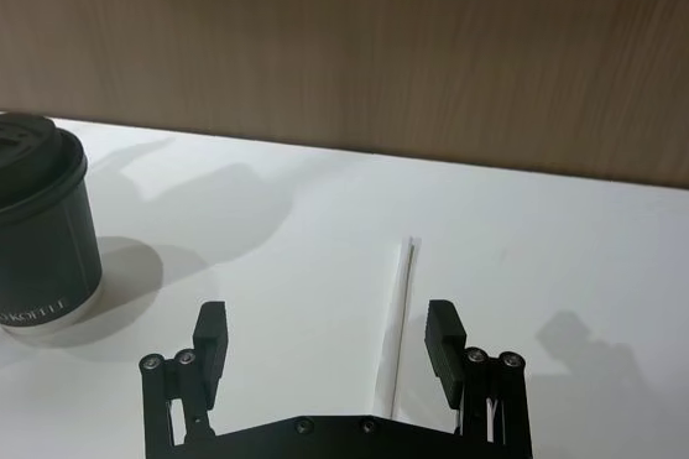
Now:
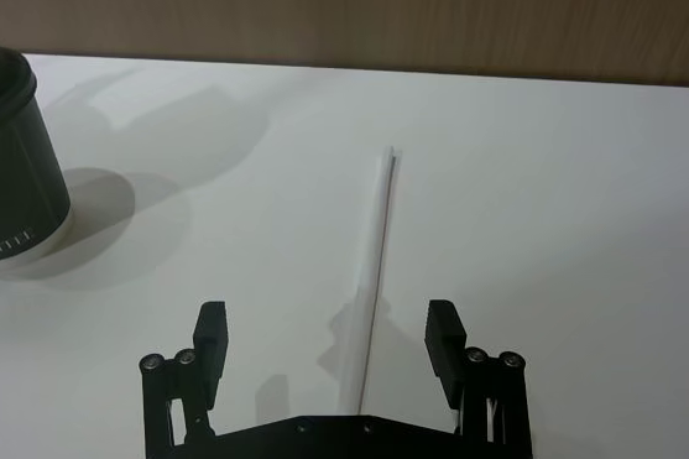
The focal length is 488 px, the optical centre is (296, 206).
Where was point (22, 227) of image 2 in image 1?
[57, 296]
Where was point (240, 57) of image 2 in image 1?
[267, 136]
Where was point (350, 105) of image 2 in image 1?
[371, 190]
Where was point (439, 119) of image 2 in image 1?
[456, 208]
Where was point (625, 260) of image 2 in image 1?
[639, 363]
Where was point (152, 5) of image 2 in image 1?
[189, 85]
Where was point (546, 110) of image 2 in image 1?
[558, 206]
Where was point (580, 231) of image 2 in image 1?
[594, 331]
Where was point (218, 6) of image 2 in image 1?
[250, 90]
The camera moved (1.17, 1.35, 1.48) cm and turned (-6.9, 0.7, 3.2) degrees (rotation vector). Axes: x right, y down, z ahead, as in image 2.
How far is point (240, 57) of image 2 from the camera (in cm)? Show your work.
In image 1: (267, 136)
Lens distortion: small
Without the rotation = (267, 136) rotated by (6.9, -0.7, -3.2) degrees = (255, 77)
Parallax in y = 77 − 57 = 20 px
Pixels from centre = 77 − 206 = -129 px
Depth = (focal length × move down − pixels from centre × move ahead) ÷ parallax = (488 × 1.35 − (-129) × 1.48) ÷ 20 = (658.8 − (-190.92)) ÷ 20 = 849.72 ÷ 20 = 42.5 cm
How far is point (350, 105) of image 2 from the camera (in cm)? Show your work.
In image 1: (371, 190)
Lens distortion: small
Without the rotation = (371, 190) rotated by (6.9, -0.7, -3.2) degrees = (363, 127)
Parallax in y = 127 − 105 = 22 px
Pixels from centre = 127 − 206 = -79 px
Depth = (focal length × move down − pixels from centre × move ahead) ÷ parallax = (488 × 1.35 − (-79) × 1.48) ÷ 22 = (658.8 − (-116.92)) ÷ 22 = 775.72 ÷ 22 = 35.3 cm
